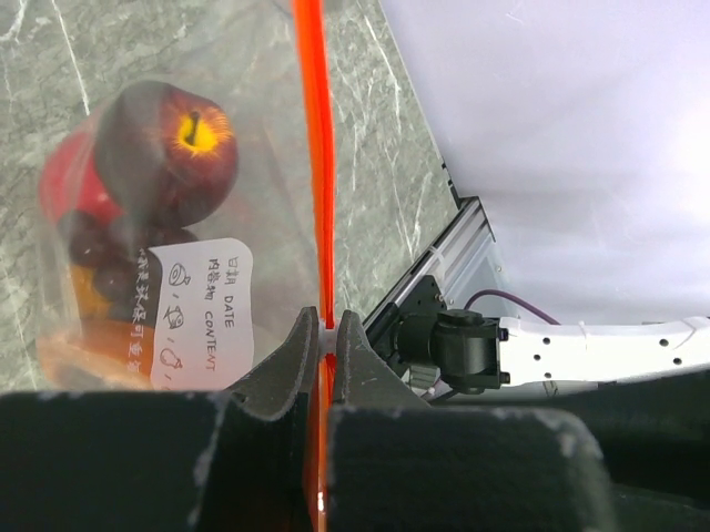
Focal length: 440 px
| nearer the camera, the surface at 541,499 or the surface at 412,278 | the surface at 541,499 |
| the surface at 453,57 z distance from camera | 24 inches |
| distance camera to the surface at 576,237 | 27 inches |
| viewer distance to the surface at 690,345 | 15 inches |
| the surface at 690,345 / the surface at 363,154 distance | 15 inches |
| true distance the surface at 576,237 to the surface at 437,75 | 13 inches |
